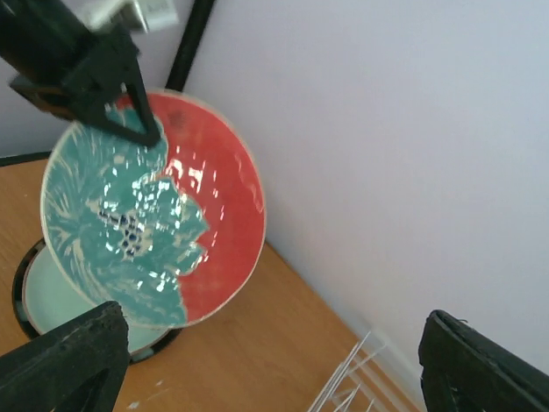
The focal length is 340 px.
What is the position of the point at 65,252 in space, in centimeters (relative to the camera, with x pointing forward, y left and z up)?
(25.3, 15.6, -3.4)

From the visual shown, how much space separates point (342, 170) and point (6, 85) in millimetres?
560

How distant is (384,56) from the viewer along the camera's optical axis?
50.9 centimetres

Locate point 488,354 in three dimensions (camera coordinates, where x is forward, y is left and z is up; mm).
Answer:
(67, -42, -29)

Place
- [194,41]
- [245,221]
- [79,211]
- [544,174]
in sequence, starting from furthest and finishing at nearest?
[194,41] > [544,174] > [245,221] > [79,211]

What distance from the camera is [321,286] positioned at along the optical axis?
70.2cm

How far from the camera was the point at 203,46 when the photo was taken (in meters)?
0.70

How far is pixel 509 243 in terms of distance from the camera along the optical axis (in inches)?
19.13

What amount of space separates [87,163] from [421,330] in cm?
58.2

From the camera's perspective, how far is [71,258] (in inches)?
10.08

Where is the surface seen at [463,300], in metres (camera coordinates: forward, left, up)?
(0.546, -0.302, -0.150)

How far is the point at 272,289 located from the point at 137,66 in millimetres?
475

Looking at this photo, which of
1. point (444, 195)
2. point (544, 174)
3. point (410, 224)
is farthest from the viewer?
point (410, 224)

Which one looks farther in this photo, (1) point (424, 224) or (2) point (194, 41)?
(2) point (194, 41)

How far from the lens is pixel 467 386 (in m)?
0.07

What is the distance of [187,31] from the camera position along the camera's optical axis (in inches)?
27.07

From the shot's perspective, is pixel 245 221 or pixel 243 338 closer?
pixel 245 221

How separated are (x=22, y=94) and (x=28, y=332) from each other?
0.27m

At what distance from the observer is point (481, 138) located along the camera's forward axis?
0.47 m

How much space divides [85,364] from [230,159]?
0.31 m

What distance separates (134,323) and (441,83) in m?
0.48

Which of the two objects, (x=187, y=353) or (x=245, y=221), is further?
(x=187, y=353)

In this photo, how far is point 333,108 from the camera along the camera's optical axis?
578 millimetres
